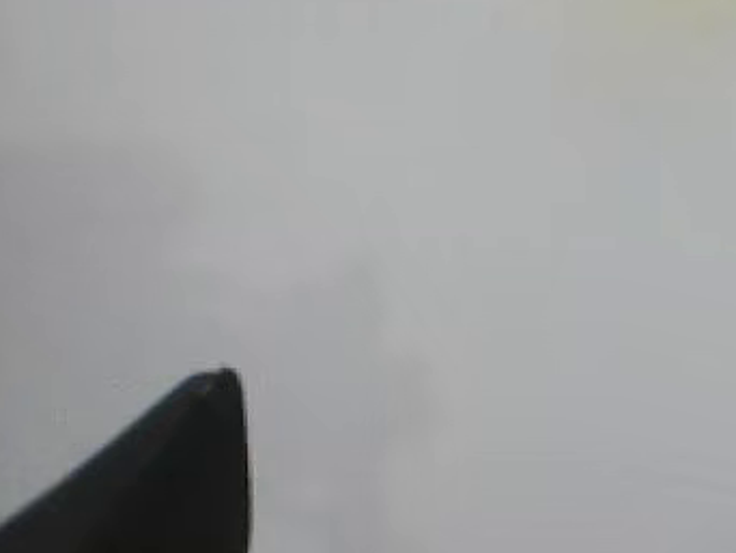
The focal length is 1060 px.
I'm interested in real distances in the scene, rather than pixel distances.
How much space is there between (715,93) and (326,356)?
0.150 m

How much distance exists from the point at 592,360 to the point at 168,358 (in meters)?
0.125

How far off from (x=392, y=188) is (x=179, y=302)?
0.073 meters

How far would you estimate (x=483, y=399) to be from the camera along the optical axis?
315mm

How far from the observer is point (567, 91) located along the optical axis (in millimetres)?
335

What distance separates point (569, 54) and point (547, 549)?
15.4 cm

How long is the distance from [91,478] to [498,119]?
0.256m

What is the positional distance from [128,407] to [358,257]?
79 millimetres

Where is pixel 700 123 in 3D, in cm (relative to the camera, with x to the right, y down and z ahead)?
(10.7, -4.9, 32.9)

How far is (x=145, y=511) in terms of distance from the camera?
3.80 inches

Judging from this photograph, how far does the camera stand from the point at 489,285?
12.70 inches

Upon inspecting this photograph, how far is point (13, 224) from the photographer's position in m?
0.339

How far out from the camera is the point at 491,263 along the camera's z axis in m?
0.324

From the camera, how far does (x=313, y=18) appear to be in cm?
34.8

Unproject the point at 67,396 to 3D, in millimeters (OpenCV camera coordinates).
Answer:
(-86, 34, 326)

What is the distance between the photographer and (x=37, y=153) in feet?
1.128

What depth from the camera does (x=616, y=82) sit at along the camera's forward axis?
335mm

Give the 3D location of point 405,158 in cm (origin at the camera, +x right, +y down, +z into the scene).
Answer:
(1.2, -3.7, 33.4)
